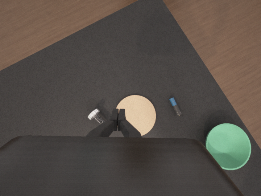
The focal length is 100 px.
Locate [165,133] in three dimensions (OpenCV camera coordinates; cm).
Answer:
(8.5, 8.6, 24.3)

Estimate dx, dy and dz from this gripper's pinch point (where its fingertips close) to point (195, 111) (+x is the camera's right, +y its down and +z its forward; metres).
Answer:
(0.175, 0.014, 0.126)

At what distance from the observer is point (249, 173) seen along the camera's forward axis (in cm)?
23.5

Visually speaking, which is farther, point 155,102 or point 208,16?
point 208,16

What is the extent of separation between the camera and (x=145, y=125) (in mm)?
241

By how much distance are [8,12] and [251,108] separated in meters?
2.981

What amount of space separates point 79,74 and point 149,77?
177mm

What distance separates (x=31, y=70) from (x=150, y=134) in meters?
0.341

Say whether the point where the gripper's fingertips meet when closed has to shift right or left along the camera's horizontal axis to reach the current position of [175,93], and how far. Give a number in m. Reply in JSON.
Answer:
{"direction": "right", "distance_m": 0.127}

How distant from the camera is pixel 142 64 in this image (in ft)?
0.851

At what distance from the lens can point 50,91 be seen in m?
0.252

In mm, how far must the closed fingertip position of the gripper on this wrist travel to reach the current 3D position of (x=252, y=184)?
364

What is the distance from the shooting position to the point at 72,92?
0.825 feet

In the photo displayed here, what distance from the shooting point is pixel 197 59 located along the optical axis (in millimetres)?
261

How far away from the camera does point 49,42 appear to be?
1.155 meters

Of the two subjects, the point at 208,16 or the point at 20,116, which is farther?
the point at 208,16

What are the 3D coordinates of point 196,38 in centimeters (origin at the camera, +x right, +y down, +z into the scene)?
(76.9, -68.9, 116.9)

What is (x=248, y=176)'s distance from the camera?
9.24 inches

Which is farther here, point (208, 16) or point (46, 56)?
point (208, 16)

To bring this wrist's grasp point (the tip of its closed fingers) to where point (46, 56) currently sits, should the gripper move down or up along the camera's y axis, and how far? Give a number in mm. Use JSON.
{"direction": "up", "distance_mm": 128}

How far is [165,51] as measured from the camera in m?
0.263

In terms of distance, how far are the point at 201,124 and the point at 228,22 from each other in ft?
5.456

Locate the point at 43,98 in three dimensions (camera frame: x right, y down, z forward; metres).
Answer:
(-0.216, 0.002, 0.250)

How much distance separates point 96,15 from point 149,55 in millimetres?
1344

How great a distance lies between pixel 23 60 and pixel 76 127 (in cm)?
22.2
